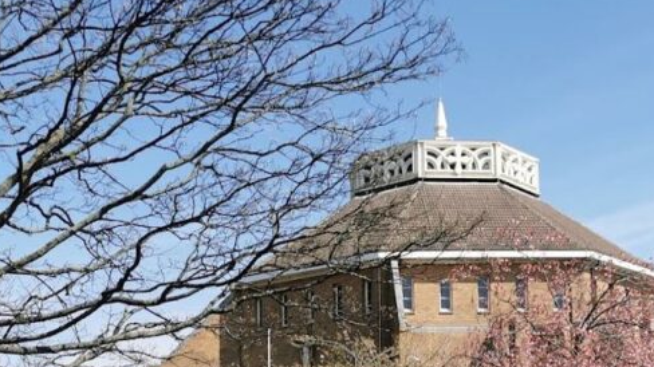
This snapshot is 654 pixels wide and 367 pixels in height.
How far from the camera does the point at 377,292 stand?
16225 millimetres

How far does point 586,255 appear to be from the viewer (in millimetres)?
39871

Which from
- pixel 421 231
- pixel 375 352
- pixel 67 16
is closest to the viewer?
pixel 67 16

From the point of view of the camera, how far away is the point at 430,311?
140 feet

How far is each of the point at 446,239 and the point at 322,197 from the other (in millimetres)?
1498

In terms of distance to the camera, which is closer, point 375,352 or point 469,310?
point 375,352

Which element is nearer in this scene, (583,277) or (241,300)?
(241,300)

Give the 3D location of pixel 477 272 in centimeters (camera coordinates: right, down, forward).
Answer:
(484, 286, 3793)

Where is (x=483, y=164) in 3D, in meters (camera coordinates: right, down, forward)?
(6.47, -0.80, 49.12)

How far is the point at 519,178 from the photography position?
166 ft

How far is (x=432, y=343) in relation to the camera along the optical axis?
4025cm

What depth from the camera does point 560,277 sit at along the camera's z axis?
33.3m

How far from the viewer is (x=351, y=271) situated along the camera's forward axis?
13.1 metres

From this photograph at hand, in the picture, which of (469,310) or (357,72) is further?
(469,310)

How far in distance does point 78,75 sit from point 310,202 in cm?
299

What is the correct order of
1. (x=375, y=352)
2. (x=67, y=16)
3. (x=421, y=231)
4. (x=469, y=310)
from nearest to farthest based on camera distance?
(x=67, y=16) → (x=421, y=231) → (x=375, y=352) → (x=469, y=310)

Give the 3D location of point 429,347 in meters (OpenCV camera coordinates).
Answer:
(3.37, 5.39, 38.78)

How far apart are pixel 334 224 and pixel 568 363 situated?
16.7 meters

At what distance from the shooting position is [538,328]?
31.8 meters

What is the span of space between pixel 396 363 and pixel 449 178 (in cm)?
1559

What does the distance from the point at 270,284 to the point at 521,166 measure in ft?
126

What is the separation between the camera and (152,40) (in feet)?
36.4

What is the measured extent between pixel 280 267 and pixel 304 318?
5.52 ft
